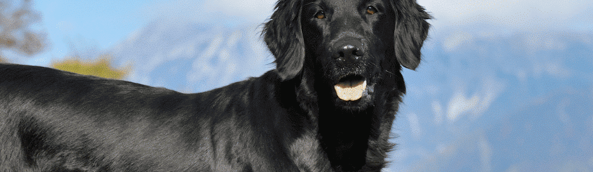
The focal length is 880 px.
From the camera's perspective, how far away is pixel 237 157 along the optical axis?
3953 mm

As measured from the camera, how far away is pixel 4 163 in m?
4.02

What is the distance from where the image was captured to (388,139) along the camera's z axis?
415 cm

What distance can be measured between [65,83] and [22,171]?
0.50m

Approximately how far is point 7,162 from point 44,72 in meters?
0.57

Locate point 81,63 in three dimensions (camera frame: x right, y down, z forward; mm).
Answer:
(-7242, -742, 29725)

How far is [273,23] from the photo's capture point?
4227mm

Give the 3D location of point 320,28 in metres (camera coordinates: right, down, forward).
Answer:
(0.11, -0.26, 3.93)

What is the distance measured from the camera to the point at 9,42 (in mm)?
36558

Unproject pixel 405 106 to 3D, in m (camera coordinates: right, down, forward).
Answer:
(0.51, 0.10, 4.11)

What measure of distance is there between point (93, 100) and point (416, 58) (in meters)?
1.55

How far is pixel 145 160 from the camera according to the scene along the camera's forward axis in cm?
408

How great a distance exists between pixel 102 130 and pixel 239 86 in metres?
0.68

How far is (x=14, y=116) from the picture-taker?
13.5ft

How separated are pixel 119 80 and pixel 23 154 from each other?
2.01ft

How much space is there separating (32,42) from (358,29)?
114 ft

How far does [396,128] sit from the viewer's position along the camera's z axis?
4.23 metres

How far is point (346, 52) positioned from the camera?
3.71 metres
